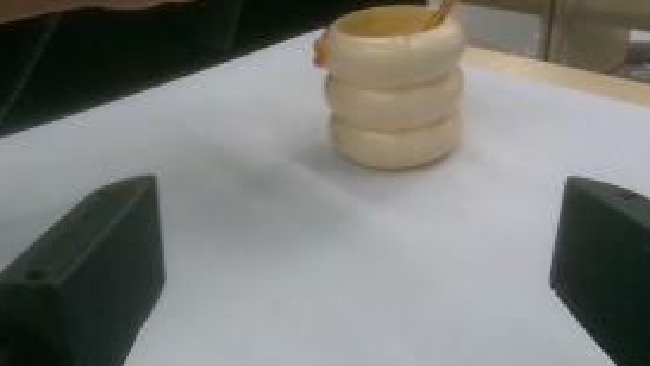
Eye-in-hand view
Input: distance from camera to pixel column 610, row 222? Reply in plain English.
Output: In camera coordinates, pixel column 610, row 222 has a depth of 9.0 centimeters.
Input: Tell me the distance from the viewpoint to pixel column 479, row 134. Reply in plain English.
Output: Relative to the camera, pixel column 479, row 134 sits at a depth of 42.1 centimeters.
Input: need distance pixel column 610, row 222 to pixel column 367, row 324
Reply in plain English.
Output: The 3D distance between pixel column 610, row 222 and pixel column 367, row 324 comes to 19.2 centimeters.
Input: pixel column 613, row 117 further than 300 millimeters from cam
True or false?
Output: true
